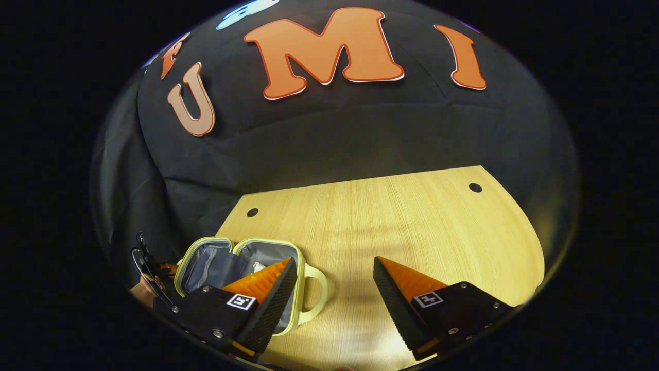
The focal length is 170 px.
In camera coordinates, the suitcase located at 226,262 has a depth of 36 cm.
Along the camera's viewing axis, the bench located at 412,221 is 42 cm out.
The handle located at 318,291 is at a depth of 32 cm.
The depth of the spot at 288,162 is 55 cm.
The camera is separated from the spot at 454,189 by 47 cm.
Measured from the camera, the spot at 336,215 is 52 cm away.
